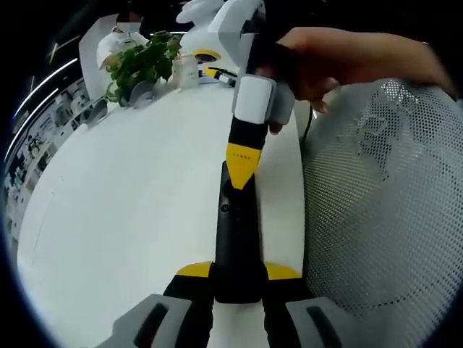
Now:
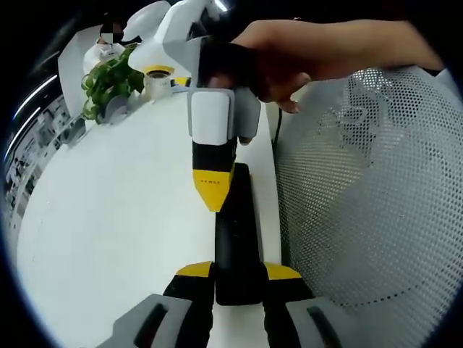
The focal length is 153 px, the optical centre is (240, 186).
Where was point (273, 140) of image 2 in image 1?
[300, 138]
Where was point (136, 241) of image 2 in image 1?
[156, 221]
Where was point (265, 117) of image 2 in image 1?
[294, 118]
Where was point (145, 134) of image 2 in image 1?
[172, 120]
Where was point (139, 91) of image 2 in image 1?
[166, 79]
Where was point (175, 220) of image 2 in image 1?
[200, 204]
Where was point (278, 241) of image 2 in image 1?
[301, 235]
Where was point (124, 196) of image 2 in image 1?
[147, 176]
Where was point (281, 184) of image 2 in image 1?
[306, 182]
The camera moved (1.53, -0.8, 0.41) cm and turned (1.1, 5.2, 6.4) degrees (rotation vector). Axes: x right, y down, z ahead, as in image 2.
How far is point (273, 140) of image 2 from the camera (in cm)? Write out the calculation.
Same point in image 1: (300, 138)
Lens distortion: too large to triangulate
Estimated depth ~ 24.8 cm
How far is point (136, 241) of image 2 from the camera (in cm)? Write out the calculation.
Same point in image 1: (156, 221)
Lens distortion: too large to triangulate
Estimated depth ~ 13.0 cm
